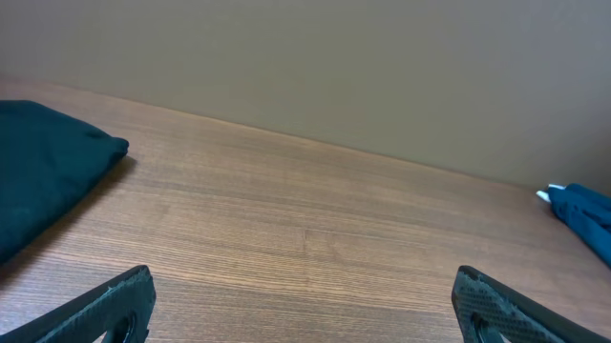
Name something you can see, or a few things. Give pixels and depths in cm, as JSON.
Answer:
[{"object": "beige wall", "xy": [305, 57], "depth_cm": 54.4}]

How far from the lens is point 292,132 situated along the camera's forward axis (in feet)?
2.042

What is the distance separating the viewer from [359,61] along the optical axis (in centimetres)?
55.4

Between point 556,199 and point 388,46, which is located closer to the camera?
point 388,46

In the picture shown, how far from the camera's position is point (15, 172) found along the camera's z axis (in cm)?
28.6

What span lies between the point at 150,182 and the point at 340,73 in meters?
0.367

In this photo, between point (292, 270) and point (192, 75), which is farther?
point (192, 75)

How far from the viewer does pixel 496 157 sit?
69.1cm

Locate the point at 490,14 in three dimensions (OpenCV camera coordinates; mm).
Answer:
(314, -270, 524)

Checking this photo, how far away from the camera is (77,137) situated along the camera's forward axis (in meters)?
0.359

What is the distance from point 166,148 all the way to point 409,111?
17.65 inches

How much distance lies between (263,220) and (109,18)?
417 mm

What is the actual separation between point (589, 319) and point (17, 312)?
1.944 feet

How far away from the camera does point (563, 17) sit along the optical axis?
0.535 meters

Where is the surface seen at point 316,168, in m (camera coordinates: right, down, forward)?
(0.017, -0.007, 0.532)

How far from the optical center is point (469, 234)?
483 millimetres

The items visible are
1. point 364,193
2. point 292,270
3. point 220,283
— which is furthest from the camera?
point 364,193

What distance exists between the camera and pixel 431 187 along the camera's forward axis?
59.4cm
